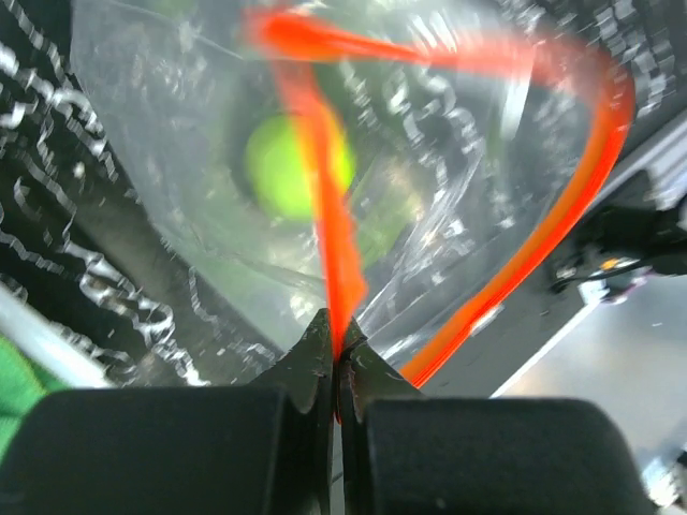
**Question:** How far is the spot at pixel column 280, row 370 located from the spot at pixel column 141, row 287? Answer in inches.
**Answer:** Approximately 10.9 in.

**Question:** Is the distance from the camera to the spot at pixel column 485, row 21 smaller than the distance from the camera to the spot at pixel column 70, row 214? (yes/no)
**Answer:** No.

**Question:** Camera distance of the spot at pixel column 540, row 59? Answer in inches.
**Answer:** Approximately 17.4 in.

